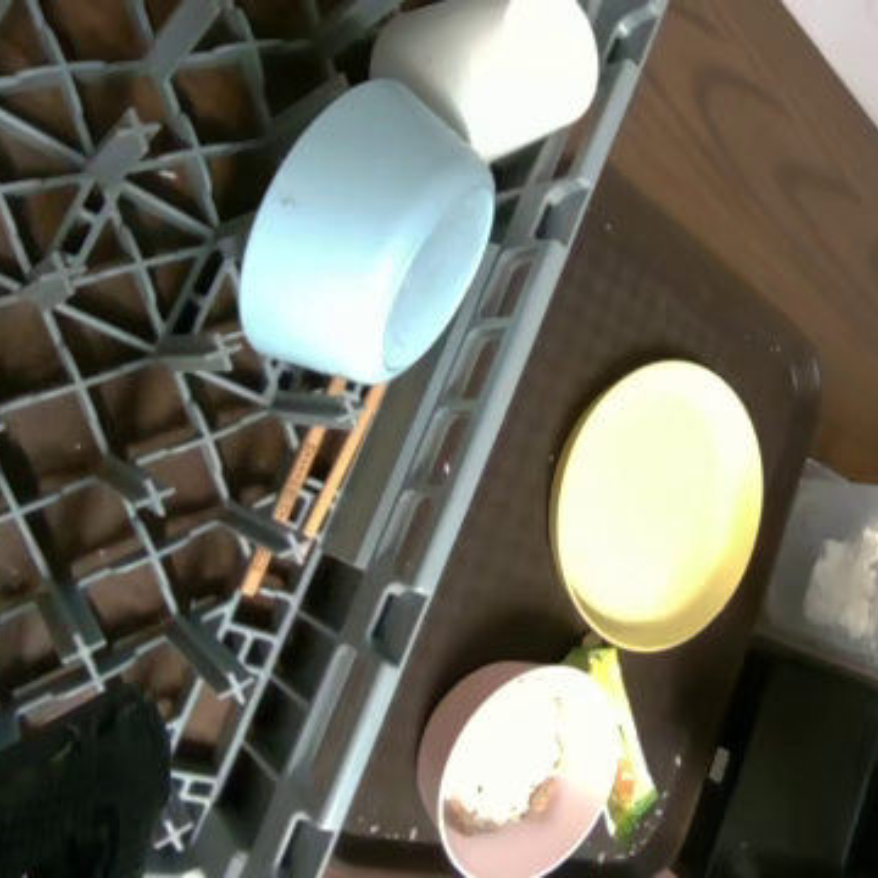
Query: how far left-right is the yellow plate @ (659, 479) relative to the hand
Answer in m.
Result: right by 0.093
Query: how far left-right is the light blue bowl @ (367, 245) relative to the hand
Answer in m.
Result: left by 0.049
Query: How far ahead along the tool axis is the yellow plate from the TCP? Answer in m. Number only.
Result: 0.384
Query: Should the arm shift up or down, in the image from its camera, to be aimed at the light blue bowl?
Result: up
